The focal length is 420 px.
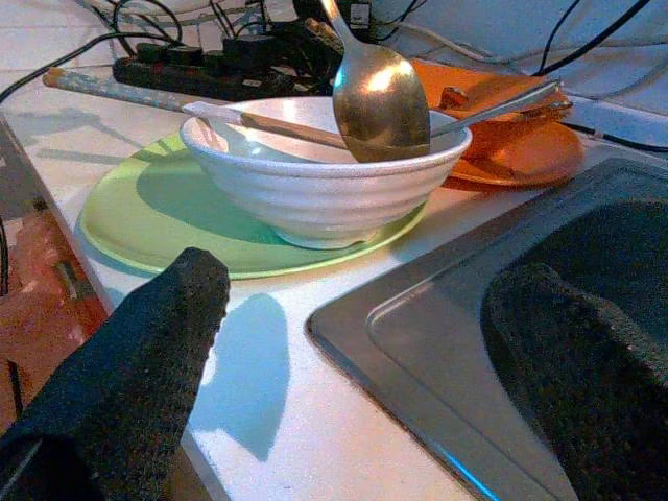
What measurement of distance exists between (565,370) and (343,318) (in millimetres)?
137

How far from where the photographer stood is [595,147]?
0.44m

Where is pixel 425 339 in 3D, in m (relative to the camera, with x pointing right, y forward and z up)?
(0.044, 0.201, -0.044)

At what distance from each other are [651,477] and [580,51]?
457mm

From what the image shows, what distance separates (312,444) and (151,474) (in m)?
0.10

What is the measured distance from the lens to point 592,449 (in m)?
0.07

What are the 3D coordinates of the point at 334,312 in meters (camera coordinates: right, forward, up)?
(0.001, 0.211, -0.033)

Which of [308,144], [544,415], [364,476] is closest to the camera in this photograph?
[544,415]

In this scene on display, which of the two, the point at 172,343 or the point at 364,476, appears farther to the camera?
the point at 364,476

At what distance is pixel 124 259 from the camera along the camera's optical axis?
0.22 m

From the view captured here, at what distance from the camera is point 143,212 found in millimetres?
272

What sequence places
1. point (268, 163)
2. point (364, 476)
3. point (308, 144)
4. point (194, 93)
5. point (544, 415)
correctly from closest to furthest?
point (544, 415) < point (364, 476) < point (268, 163) < point (308, 144) < point (194, 93)

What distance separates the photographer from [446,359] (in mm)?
191

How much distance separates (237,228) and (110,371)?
21.1 centimetres

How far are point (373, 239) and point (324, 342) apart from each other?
0.256 feet

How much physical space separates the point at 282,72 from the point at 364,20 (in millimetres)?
187

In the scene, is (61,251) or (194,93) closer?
(61,251)

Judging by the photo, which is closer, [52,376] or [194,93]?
[52,376]

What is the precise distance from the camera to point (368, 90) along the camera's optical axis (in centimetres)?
23.2

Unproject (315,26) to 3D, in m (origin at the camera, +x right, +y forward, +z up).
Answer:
(-0.011, 0.272, 0.144)

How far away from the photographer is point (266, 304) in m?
0.21

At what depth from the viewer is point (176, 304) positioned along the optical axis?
0.247ft

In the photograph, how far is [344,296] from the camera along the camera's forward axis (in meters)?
0.22
